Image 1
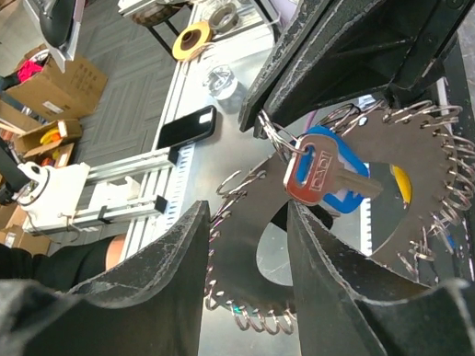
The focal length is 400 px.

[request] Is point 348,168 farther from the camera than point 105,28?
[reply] No.
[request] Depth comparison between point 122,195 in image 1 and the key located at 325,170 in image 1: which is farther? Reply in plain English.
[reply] It would be point 122,195 in image 1.
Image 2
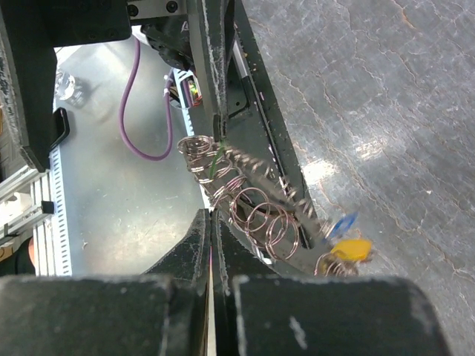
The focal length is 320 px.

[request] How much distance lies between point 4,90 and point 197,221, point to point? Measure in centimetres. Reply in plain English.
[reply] Around 8.0 centimetres, point to point.
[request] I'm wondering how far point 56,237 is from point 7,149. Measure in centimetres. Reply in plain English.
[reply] ~221.0 centimetres
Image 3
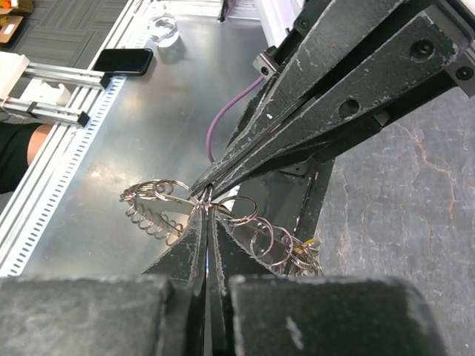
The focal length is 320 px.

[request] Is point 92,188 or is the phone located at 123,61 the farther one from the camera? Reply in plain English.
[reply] The farther one is the phone located at 123,61.
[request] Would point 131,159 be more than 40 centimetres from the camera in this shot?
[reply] Yes.
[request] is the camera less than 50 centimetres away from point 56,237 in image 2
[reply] No.
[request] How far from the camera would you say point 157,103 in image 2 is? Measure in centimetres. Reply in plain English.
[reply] Looks like 57.5 centimetres.
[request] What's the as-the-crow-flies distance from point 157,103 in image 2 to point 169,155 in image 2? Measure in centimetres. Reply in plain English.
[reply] About 10.7 centimetres, straight-line.
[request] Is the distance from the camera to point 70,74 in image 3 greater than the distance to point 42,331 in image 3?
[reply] Yes.
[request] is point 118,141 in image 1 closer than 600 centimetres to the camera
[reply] Yes.
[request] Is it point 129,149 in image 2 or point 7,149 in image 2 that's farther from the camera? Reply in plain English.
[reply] Point 7,149 in image 2, it's more distant.
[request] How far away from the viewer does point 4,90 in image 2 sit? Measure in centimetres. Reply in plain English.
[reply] Maybe 9.5 centimetres.
